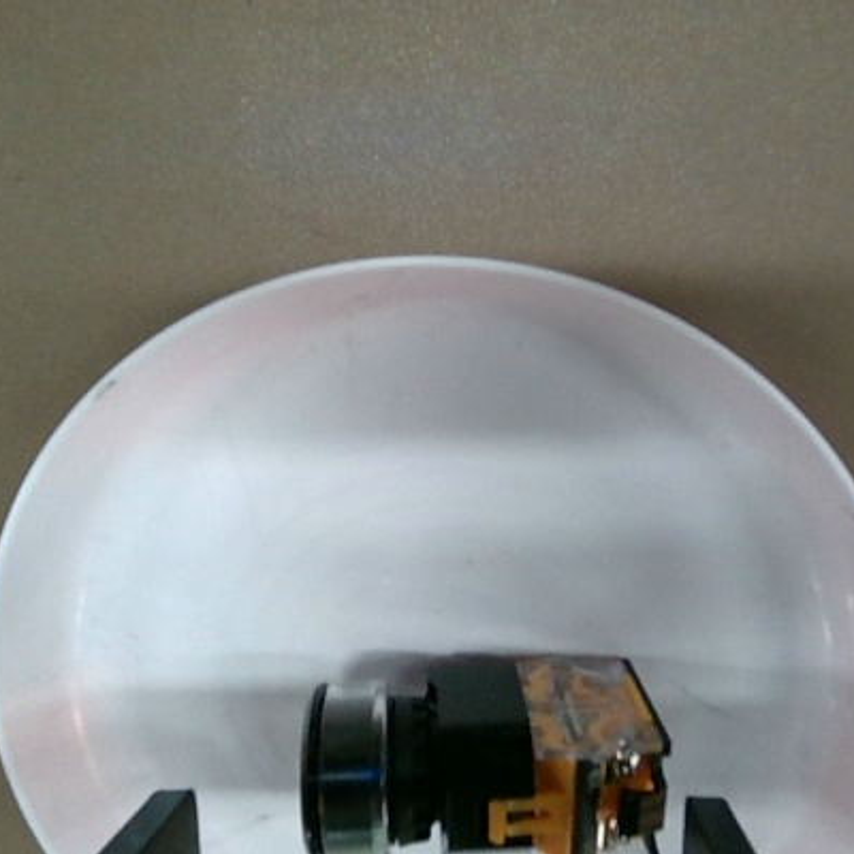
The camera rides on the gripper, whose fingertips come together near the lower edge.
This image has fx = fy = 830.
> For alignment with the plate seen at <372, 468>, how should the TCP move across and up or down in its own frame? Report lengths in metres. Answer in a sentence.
The alignment correction needed for the plate seen at <372, 468> in the gripper frame is 0.015 m left and 0.068 m up.
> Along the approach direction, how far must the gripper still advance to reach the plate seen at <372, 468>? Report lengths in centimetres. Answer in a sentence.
In the gripper's forward direction, the gap from the tips to the plate seen at <372, 468> measures 1.2 cm.
